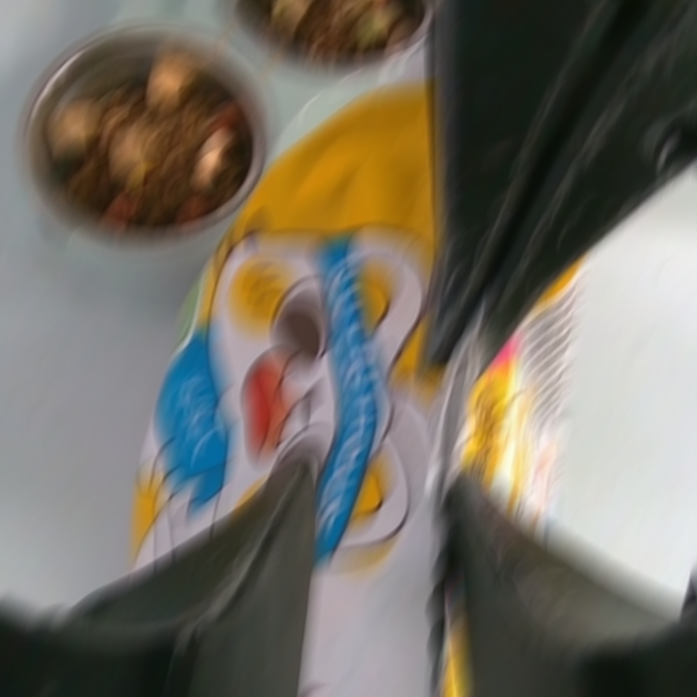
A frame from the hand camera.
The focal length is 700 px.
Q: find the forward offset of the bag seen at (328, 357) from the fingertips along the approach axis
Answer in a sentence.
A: Ignoring sideways offset, the bag seen at (328, 357) is ahead of the fingertips along the tool axis by 2.4 inches.
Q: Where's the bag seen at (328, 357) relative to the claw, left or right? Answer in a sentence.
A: To line up with the bag seen at (328, 357), the gripper must shift left.
